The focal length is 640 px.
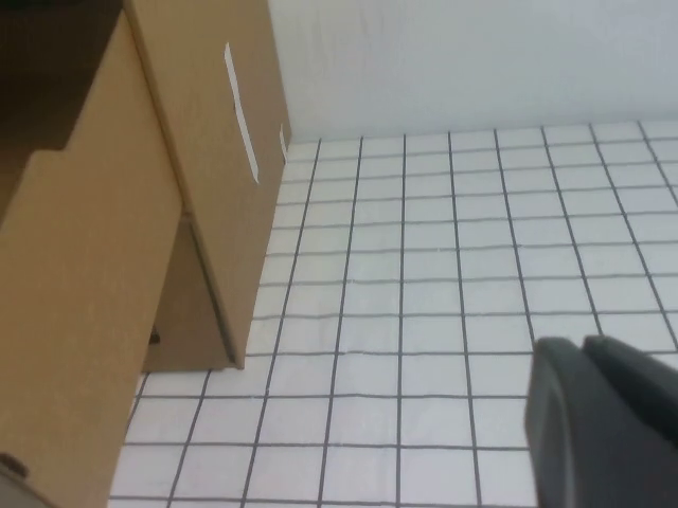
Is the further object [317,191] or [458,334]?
[317,191]

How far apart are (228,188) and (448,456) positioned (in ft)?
0.779

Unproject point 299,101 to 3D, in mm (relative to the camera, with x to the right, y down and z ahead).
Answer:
(-34, -174, 694)

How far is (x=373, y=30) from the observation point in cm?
63.2

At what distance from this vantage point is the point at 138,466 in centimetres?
42.6

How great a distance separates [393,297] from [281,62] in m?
0.296

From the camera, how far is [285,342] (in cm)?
49.3

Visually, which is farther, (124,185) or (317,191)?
(317,191)

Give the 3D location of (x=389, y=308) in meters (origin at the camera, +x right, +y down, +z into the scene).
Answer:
(0.047, 0.038, 0.507)

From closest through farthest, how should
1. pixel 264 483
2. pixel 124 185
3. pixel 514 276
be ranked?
pixel 124 185
pixel 264 483
pixel 514 276

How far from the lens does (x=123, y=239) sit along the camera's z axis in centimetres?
30.5

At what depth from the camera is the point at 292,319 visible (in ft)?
1.679

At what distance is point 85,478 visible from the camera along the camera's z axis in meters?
0.261

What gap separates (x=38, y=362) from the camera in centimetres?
23.3

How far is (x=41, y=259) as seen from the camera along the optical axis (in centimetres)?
23.6

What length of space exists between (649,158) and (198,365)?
460mm

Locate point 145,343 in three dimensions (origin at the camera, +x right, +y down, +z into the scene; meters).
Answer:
(-0.094, 0.042, 0.326)

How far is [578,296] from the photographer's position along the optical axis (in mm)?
490

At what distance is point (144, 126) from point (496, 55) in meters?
0.420

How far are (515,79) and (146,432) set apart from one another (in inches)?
18.98

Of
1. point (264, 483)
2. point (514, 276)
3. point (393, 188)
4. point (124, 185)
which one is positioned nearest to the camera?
point (124, 185)

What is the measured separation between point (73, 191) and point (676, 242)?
46.3 cm

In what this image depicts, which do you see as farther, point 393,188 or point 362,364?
point 393,188
